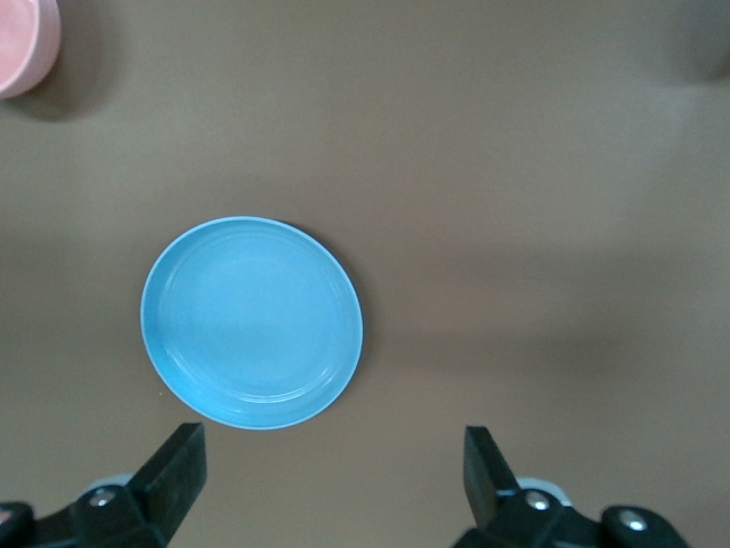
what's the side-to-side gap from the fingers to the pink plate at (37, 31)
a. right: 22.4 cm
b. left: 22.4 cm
b. left: 22.4 cm
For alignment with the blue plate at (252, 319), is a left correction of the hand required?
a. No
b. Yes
b. Yes
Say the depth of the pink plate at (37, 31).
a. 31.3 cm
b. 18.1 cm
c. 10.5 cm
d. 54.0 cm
a. 31.3 cm
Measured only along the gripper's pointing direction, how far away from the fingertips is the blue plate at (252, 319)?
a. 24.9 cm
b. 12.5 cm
a. 24.9 cm
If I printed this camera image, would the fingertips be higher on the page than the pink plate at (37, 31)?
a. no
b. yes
a. no
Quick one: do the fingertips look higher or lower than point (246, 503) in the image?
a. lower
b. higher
b. higher
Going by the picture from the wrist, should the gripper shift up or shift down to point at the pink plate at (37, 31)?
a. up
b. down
a. up
